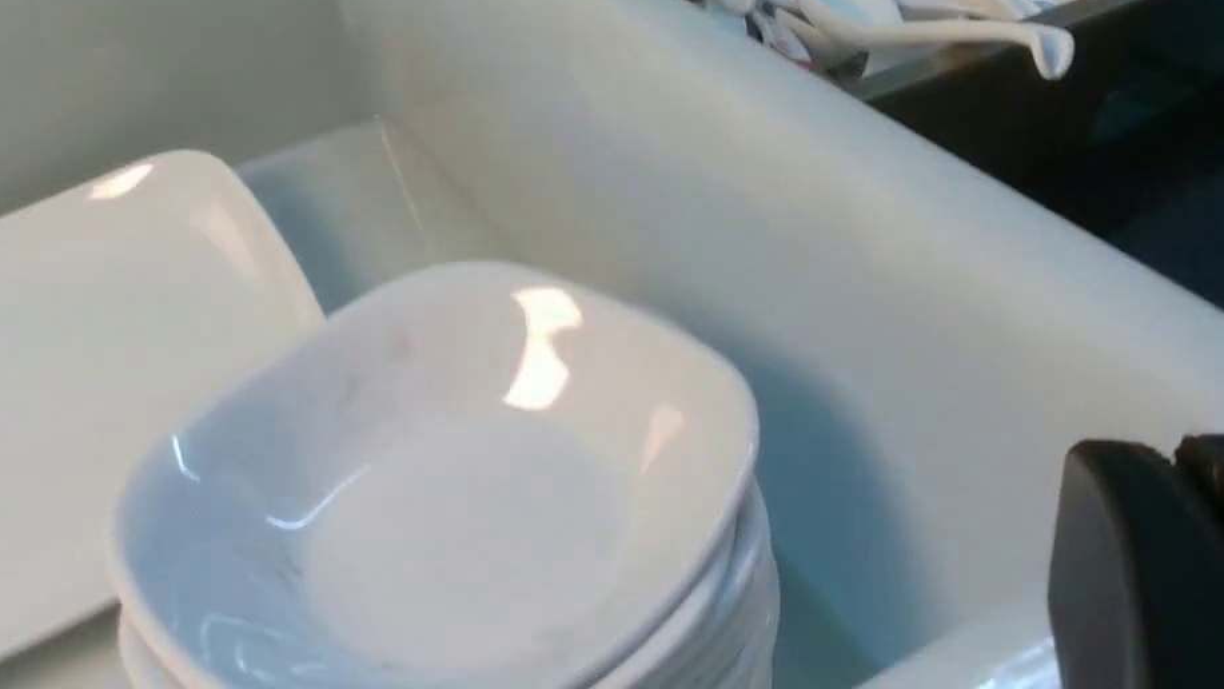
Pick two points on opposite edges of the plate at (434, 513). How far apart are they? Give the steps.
True span ≈ 12.9 cm
Opposite edges: (134, 476), (749, 476)
Apparent span = 749 - 134 = 615 px
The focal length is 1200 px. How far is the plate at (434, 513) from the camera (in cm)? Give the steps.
Distance = focal length × true span / apparent span = 1200 × 12.9 / 615 = 25.2 cm
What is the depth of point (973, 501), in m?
0.249
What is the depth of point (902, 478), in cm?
27.1
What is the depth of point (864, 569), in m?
0.300
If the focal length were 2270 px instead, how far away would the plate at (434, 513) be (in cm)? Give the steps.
Distance = focal length × true span / apparent span = 2270 × 12.9 / 615 = 47.6 cm
